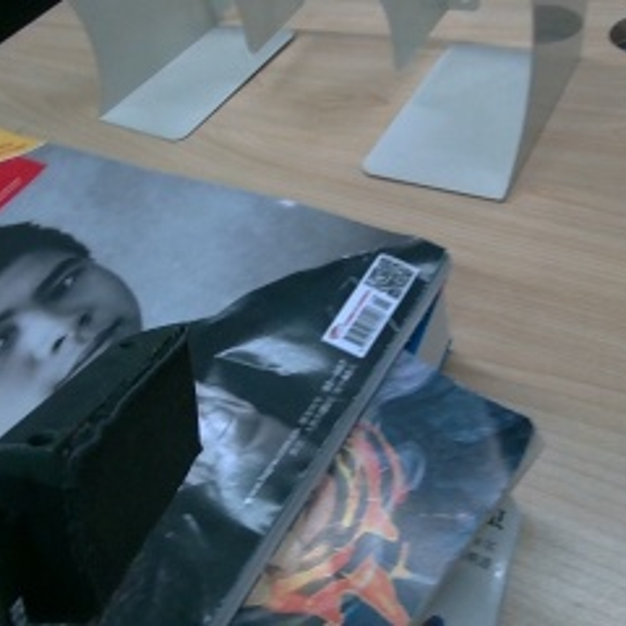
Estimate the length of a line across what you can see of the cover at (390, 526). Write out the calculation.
Physical size ≈ 4.0 cm
Edges: (322, 483), (451, 566)
Size in the image = √((451 − 322)² + (566 − 483)²) = 153 px
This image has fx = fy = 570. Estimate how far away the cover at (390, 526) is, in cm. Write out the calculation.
Depth = focal length × physical size ÷ size in the image = 570 × 4.0 ÷ 153 = 14.9 cm
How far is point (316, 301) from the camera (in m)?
0.181
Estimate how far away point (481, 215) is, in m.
0.279
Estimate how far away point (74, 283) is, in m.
0.213
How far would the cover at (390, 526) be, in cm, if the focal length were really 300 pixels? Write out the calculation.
Depth = focal length × physical size ÷ size in the image = 300 × 4.0 ÷ 153 = 7.8 cm
